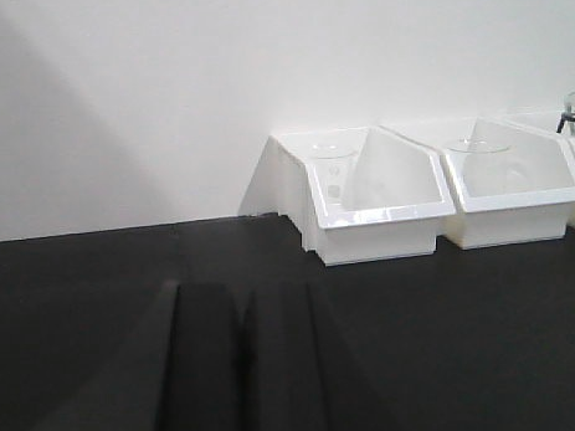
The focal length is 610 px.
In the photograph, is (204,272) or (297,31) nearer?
(204,272)

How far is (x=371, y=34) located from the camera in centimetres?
83.7

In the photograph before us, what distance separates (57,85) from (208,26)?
0.207m

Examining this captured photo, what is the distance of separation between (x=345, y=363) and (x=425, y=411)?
15.12 inches

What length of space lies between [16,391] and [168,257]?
272 millimetres

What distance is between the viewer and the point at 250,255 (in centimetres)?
72.1

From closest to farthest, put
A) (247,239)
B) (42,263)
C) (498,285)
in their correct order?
(498,285) → (42,263) → (247,239)

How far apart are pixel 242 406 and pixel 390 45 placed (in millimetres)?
823

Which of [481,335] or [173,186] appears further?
[173,186]

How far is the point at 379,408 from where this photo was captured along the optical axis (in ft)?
0.278

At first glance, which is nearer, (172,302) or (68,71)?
(172,302)

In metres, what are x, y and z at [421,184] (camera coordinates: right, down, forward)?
(0.153, -0.036, 0.713)

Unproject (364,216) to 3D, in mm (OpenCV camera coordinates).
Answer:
(81, 1, 658)

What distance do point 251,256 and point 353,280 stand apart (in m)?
0.132

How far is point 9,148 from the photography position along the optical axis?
0.762 meters

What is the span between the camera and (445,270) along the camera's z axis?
2.200ft

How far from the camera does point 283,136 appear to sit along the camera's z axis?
847 millimetres

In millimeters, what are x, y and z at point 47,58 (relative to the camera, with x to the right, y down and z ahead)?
(-301, -197, 741)

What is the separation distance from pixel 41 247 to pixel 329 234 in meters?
0.371

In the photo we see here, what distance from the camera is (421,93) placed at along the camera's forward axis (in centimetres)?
88.3

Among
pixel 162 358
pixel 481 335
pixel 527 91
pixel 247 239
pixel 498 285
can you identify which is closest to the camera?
pixel 162 358

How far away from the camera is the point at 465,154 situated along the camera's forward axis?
0.902m

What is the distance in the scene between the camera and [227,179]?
2.783 ft
